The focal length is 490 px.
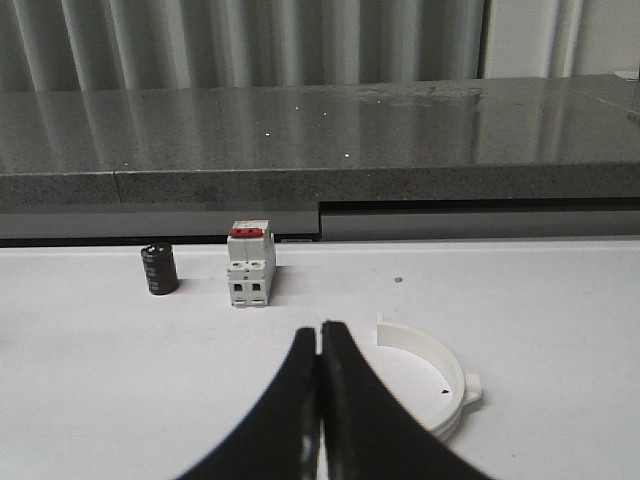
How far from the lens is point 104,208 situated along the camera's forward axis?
1.907 ft

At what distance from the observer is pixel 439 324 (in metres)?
0.44

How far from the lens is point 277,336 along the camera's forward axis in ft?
1.43

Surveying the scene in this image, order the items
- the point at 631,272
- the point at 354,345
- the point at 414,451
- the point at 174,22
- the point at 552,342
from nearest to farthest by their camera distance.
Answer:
the point at 414,451, the point at 354,345, the point at 552,342, the point at 631,272, the point at 174,22

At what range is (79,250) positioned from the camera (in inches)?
23.74

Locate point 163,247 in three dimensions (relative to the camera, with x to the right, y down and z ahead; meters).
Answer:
(-0.155, 0.019, 0.500)

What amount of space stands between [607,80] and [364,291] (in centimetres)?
87.0

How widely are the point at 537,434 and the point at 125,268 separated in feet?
1.44

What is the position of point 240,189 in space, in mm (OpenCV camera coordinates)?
(-87, -44, 562)

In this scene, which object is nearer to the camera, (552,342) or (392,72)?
(552,342)

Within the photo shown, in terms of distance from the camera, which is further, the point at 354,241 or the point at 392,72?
the point at 392,72

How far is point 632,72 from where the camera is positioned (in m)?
1.10

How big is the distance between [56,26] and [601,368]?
1.20 m

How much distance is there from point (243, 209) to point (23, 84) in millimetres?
865

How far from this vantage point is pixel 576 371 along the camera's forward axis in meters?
0.38

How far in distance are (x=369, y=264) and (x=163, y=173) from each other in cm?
25.2

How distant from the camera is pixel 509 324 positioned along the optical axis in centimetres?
43.9

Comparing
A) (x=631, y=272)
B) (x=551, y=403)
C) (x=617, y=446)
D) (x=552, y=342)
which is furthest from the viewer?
(x=631, y=272)

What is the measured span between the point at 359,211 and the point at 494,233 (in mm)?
165

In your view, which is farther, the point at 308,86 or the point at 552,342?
the point at 308,86

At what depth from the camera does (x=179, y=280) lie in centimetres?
52.9

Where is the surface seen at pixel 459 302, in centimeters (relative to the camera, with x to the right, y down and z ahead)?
(13.7, 7.1, 47.3)

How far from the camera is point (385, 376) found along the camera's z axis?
0.39m
